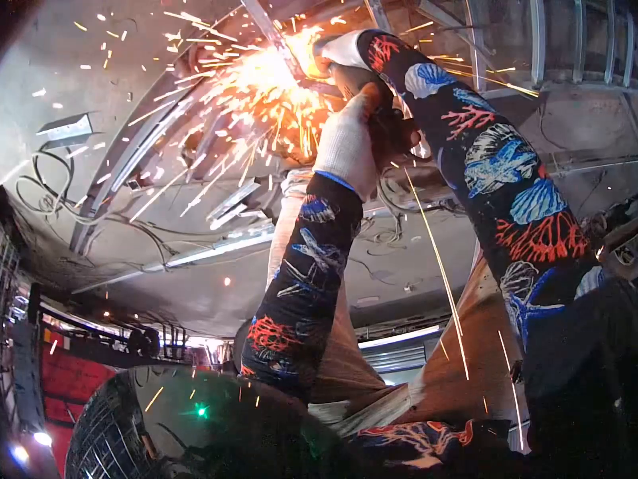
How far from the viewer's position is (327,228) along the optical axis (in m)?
0.248

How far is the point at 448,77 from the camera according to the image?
0.177m

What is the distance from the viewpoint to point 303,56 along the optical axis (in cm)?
38.5

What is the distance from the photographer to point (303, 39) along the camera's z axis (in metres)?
0.366
